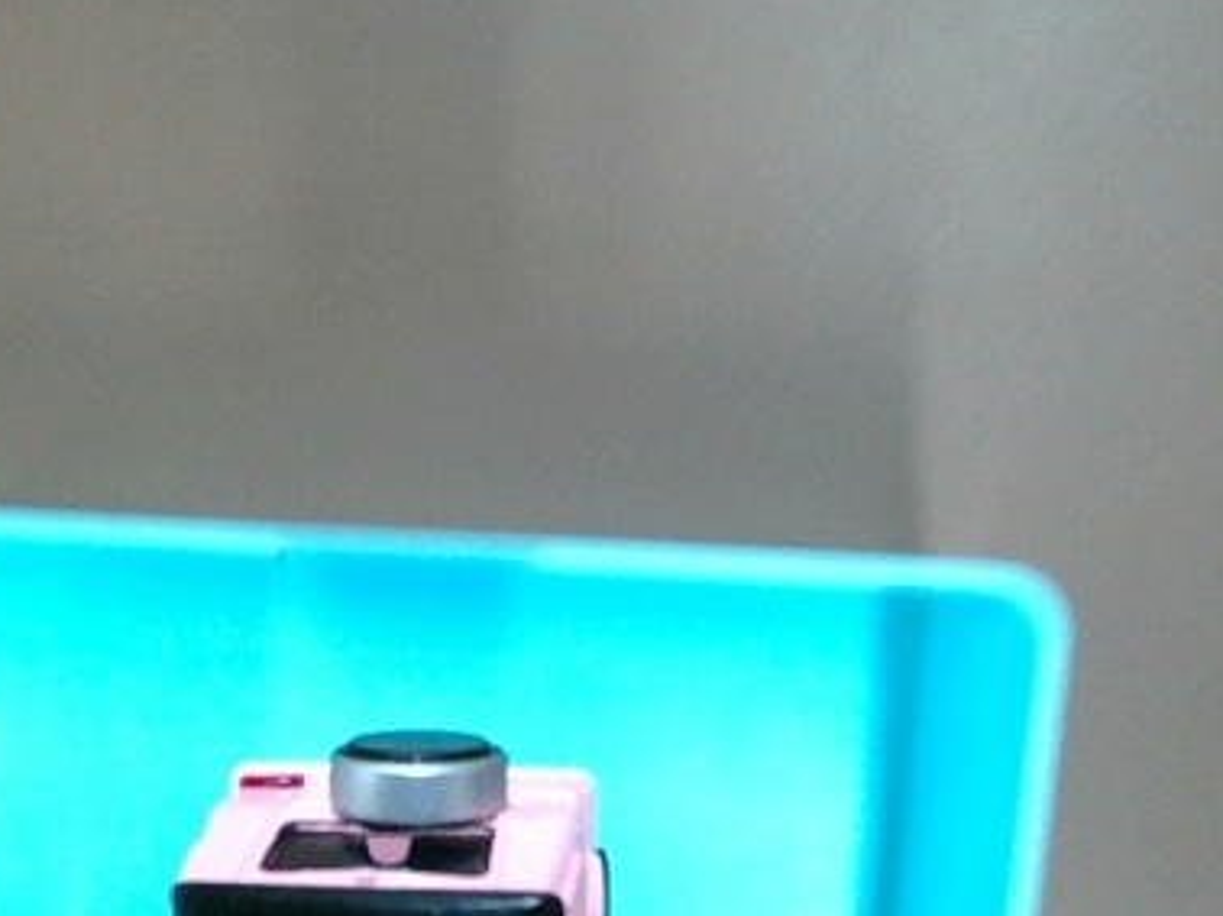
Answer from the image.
Q1. To drag the round grey knob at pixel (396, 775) away from the centre of the photo, which way should it be pulled, right or left? Answer in JSON.
A1. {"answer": "left"}

Q2. Moving the round grey knob away from the photo's centre by pushing: which side is the pusher on, left or right? Answer in JSON.
A2. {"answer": "right"}

